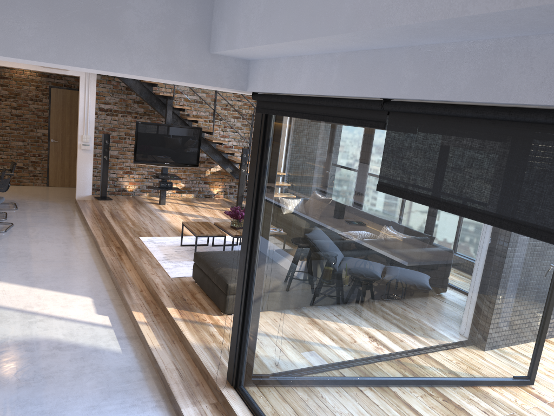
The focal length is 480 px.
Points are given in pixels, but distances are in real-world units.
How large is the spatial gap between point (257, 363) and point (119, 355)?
4.93 feet

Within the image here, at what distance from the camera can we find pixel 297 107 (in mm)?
2547

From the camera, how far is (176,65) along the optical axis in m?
2.72

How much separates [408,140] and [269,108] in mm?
1198

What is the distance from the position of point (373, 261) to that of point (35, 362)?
3017 millimetres

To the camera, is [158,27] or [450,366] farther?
[158,27]

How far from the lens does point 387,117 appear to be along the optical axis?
6.79ft

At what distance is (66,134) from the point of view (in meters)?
10.3

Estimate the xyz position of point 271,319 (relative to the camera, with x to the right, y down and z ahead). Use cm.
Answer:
(-3, 65, 300)

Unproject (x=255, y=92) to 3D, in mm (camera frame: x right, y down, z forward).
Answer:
(-135, -754, 2955)

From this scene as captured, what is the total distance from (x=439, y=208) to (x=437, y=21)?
2.13ft

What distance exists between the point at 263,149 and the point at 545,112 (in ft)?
6.36

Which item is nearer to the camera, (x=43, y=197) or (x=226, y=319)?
(x=226, y=319)

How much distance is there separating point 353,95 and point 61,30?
60.0 inches

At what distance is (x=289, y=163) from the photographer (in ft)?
9.25

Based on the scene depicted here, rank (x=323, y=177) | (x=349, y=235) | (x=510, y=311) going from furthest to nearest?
(x=323, y=177)
(x=349, y=235)
(x=510, y=311)

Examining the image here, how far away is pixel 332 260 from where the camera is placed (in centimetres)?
242

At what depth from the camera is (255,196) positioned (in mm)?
3133

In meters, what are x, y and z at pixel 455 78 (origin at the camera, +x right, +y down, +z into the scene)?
(0.57, -0.44, 1.55)

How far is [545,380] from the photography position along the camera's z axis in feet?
4.76

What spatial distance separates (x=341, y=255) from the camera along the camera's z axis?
2360 mm

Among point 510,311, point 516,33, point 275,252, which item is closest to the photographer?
point 516,33

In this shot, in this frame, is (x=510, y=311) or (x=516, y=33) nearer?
(x=516, y=33)
